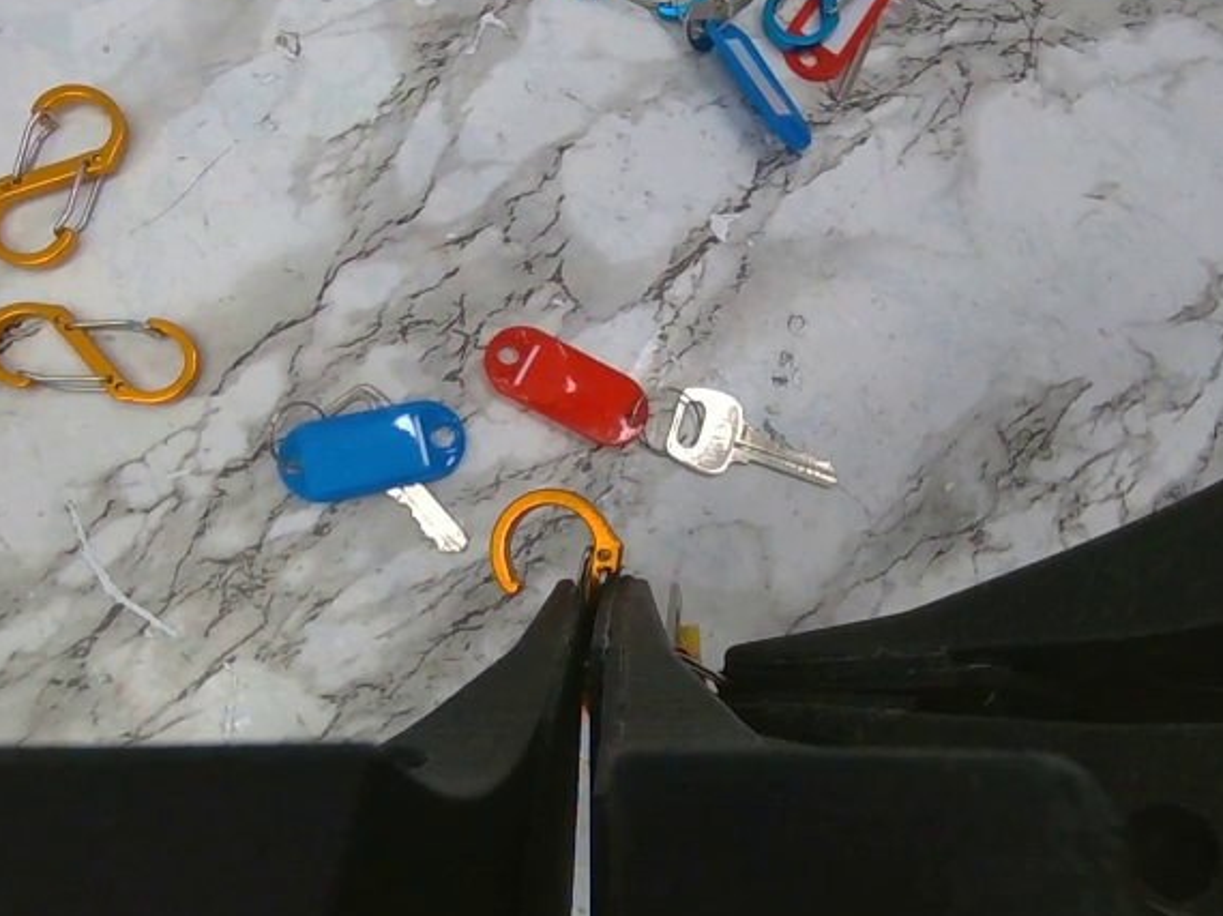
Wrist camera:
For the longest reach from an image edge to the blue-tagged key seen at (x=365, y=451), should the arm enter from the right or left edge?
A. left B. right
B
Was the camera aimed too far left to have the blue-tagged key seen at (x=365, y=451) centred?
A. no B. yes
A
